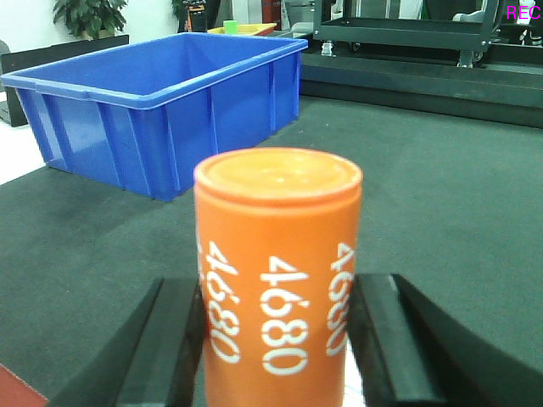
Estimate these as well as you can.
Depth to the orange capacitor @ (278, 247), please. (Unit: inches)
3.6 in
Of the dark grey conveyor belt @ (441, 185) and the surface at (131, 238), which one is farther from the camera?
The dark grey conveyor belt @ (441, 185)
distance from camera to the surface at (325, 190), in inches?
3.6 in
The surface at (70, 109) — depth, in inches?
25.5 in
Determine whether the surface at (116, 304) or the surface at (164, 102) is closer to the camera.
The surface at (116, 304)
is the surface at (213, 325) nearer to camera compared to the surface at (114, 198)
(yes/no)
Yes
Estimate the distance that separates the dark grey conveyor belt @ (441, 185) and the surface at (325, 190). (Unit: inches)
24.6 in
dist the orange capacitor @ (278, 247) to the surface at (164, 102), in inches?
21.0 in
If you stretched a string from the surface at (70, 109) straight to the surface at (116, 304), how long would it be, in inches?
13.3 in
